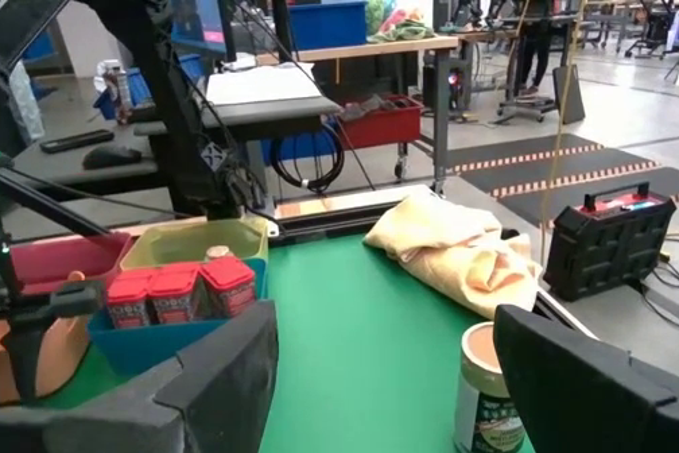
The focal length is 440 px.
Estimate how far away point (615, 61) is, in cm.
612.6
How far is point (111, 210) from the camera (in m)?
0.98
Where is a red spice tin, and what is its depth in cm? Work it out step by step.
Pixel: (228, 275)
Opposite edges: (207, 292), (254, 279)
Apparent size = sqrt((254 - 207)**2 + (292 - 279)**2) = 49 px
Real size ~ 5.6 cm
Depth = focal length * real size / apparent size = 440 * 5.6 / 49 = 50.3 cm
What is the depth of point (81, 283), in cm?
37.1
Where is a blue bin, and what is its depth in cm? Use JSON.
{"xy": [138, 348], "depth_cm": 46.6}
